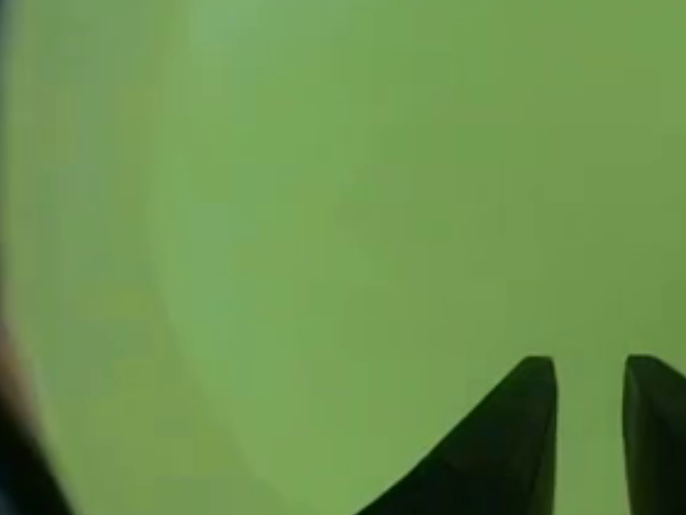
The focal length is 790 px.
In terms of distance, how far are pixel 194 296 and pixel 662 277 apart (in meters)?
0.128

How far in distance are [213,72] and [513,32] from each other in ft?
0.281

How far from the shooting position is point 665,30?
0.134 m

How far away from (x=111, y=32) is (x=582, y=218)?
137 millimetres

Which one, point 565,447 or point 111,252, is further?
point 111,252

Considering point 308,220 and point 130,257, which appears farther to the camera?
point 130,257

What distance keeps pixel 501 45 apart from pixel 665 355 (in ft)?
0.227

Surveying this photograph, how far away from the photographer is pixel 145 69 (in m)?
0.219

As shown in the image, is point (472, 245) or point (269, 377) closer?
point (472, 245)

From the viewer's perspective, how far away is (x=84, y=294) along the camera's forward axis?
0.239m

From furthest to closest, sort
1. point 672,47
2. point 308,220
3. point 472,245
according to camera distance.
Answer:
point 308,220 → point 472,245 → point 672,47

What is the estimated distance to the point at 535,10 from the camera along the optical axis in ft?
0.493

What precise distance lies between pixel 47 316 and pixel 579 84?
16.8cm

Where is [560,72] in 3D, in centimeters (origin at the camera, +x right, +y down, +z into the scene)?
(4.2, -3.6, 14.8)

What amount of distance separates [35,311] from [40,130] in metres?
0.051

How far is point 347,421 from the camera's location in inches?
7.44

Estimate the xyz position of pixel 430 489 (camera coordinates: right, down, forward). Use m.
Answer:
(0.008, 0.020, 0.068)

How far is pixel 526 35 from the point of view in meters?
0.152

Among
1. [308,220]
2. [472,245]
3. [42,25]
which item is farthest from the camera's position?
[42,25]

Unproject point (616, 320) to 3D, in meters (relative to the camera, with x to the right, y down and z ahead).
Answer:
(0.052, 0.012, 0.143)

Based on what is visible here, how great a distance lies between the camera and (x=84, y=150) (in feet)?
0.757

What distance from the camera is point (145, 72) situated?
219mm

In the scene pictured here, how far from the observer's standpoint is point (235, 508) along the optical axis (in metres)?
0.216
